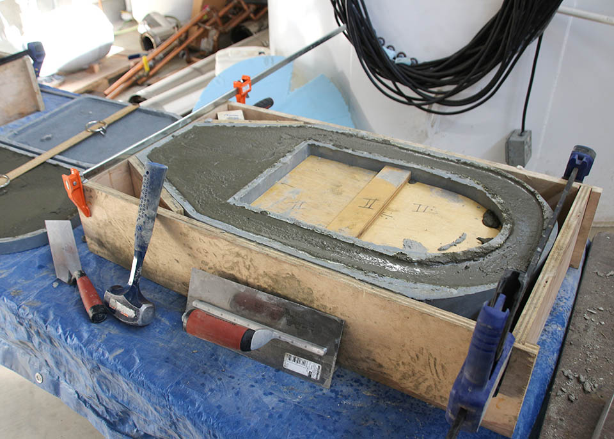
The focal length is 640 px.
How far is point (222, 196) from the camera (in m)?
1.165
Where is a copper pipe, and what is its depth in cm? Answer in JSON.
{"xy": [155, 52], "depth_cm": 316.4}
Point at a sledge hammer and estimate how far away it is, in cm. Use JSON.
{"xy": [144, 231], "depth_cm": 106.9}
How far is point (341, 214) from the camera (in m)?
1.159
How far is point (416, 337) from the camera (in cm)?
94.0
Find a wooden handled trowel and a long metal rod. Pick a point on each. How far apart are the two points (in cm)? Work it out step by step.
Wooden handled trowel: pixel (263, 327), depth ~ 102.9 cm
Long metal rod: pixel (200, 111), depth ~ 140.5 cm
Gap in the image plane ~ 44.0 cm
Depth gap = 140.5 - 102.9 = 37.6 cm
Straight-line distance = sqrt(gap in the image plane**2 + depth gap**2) = sqrt(44.0**2 + 37.6**2) = 57.9 cm
